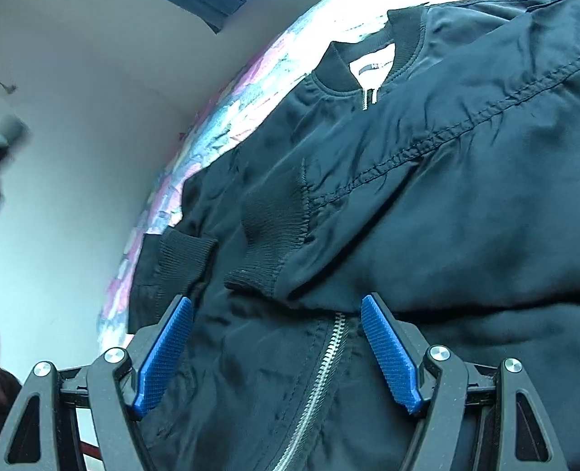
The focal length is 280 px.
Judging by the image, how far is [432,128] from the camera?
133 millimetres

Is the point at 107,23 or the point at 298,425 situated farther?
the point at 107,23

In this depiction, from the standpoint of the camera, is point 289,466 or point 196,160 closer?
point 289,466

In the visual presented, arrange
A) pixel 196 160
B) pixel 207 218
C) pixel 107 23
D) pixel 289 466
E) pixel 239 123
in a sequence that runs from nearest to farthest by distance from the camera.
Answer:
pixel 289 466 < pixel 207 218 < pixel 239 123 < pixel 196 160 < pixel 107 23

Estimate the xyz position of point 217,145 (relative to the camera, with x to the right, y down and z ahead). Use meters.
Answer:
(-0.140, -0.175, 0.515)

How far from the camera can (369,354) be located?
11.8 cm

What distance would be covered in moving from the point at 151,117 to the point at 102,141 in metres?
0.267

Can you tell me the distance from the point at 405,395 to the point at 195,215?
1.019 feet

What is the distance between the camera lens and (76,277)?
88.4 centimetres

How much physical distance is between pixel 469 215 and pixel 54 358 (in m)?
1.325

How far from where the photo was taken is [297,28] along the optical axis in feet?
1.586

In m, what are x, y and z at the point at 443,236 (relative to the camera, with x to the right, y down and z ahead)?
(0.066, 0.001, 0.108)

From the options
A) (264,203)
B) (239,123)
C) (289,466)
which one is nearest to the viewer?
(289,466)

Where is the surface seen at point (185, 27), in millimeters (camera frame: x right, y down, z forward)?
(-362, -726, 738)

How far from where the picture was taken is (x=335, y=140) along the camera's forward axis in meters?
0.195

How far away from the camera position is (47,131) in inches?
30.59

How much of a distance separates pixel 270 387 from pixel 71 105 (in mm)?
1321

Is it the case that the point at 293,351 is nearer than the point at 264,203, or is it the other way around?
the point at 293,351

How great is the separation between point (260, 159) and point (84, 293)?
1053 millimetres

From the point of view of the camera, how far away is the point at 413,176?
136 millimetres

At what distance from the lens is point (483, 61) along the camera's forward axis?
0.115 meters

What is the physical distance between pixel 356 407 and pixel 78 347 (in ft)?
3.992

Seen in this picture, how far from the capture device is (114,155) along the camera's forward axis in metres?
1.008
